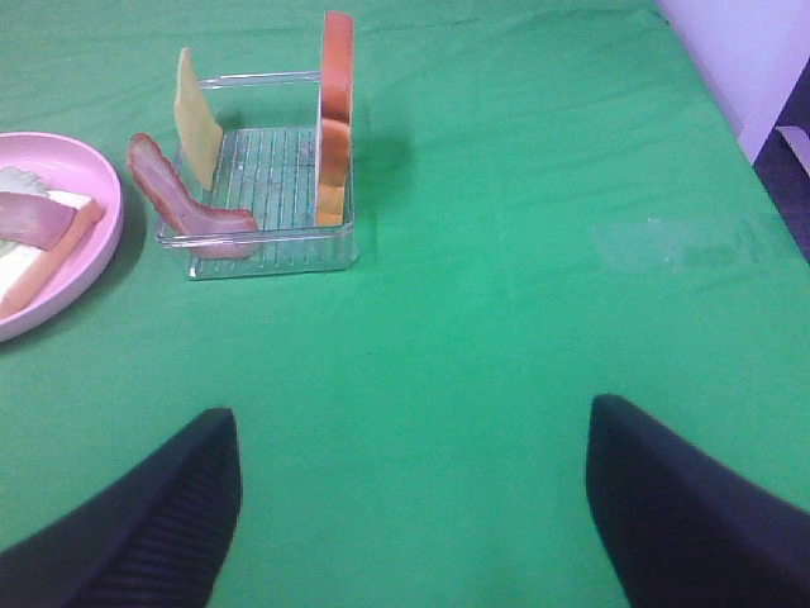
Is the bacon strip at [193, 218] further left than the gripper is? Return a boolean. -> True
Distance from the jaw tips to the bacon strip at [193, 218] along the approach axis? A rough figure will do. Use a full sentence. -> Along where the gripper points, the separation between its tips and the bacon strip at [193, 218] is 340 mm.
